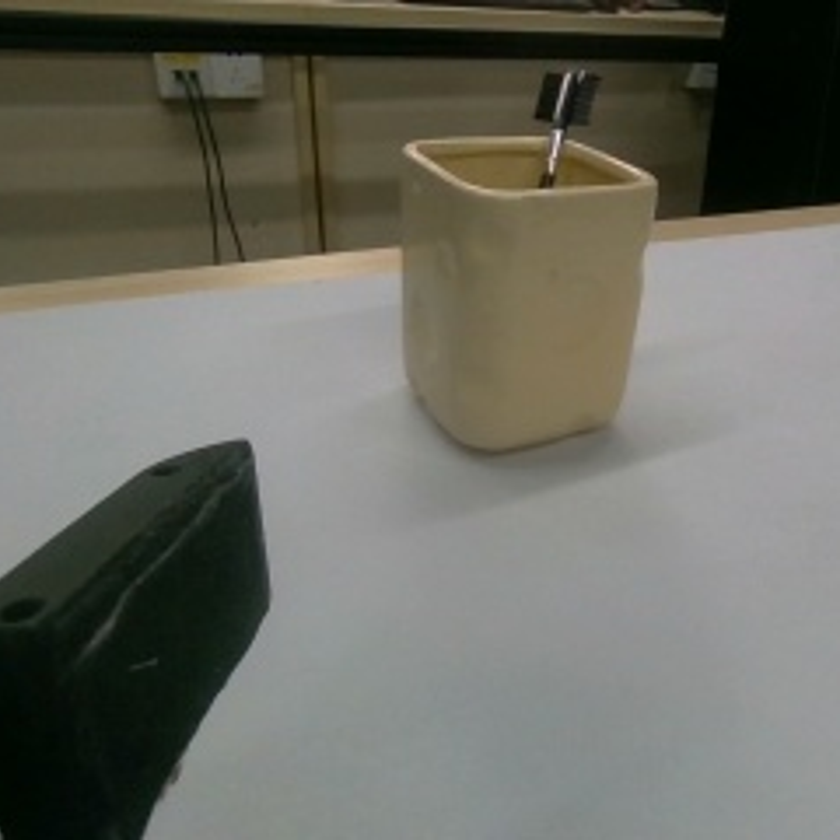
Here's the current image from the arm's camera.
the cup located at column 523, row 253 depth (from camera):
0.263m
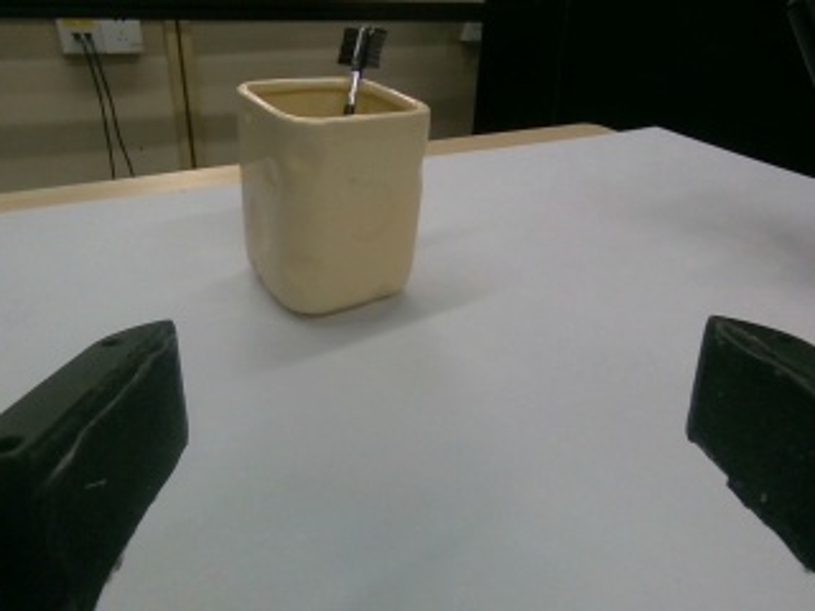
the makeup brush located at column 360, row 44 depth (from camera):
0.315m
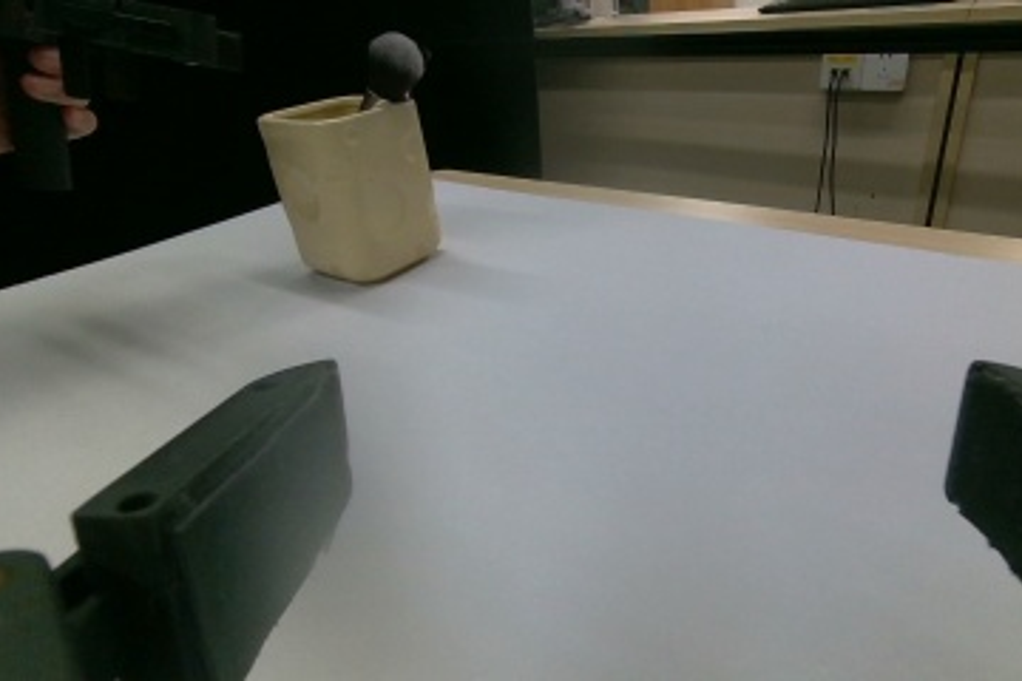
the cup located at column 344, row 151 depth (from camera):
0.370m
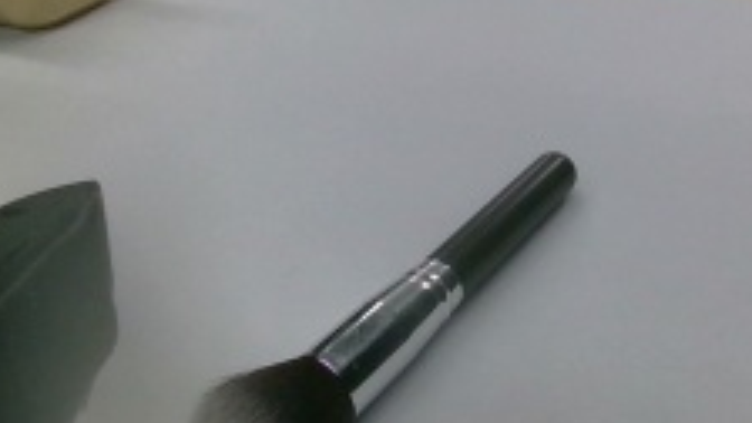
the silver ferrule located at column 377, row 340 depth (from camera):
0.194m
